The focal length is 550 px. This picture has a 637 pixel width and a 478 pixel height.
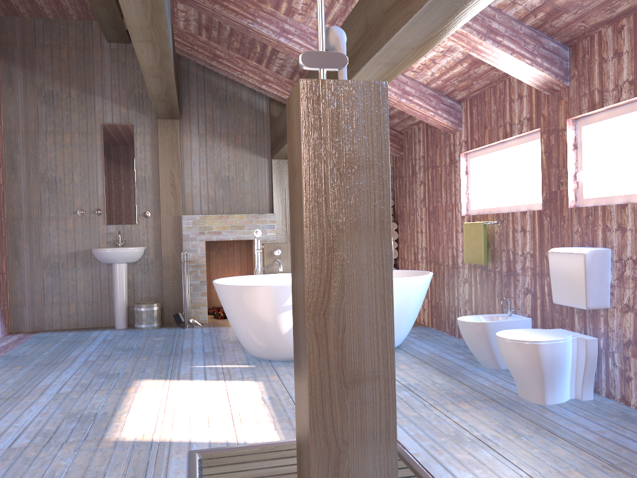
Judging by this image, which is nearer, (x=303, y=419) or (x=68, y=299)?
(x=303, y=419)

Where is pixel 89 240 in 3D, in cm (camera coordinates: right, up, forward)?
(-271, -2, 653)

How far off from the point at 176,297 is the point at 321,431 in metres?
5.40

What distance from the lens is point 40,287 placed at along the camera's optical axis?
6.42 metres

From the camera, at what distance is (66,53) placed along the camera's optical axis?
646cm

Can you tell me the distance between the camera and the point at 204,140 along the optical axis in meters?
6.81

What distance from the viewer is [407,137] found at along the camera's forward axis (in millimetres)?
6467

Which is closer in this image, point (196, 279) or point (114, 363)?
point (114, 363)

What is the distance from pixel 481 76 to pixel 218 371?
10.3 ft

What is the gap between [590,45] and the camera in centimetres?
339

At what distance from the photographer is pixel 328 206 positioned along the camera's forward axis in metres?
1.54

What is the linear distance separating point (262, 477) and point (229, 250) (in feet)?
19.2

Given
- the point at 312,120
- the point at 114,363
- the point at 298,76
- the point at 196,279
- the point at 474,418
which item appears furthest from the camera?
the point at 196,279

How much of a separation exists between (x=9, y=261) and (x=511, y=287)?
5455 millimetres

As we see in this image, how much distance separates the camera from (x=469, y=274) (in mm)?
5043

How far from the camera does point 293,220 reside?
5.58 feet

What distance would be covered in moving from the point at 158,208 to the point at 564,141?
185 inches

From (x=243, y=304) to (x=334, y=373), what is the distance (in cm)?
289

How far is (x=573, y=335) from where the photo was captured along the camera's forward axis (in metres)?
3.31

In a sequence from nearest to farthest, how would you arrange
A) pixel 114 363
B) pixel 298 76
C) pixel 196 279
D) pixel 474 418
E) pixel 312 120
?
pixel 312 120, pixel 474 418, pixel 114 363, pixel 298 76, pixel 196 279

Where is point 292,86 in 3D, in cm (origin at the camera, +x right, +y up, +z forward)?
(-30, 174, 633)

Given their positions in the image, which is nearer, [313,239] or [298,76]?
[313,239]

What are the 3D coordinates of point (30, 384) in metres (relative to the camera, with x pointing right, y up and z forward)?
(-2.10, -1.06, 4.02)
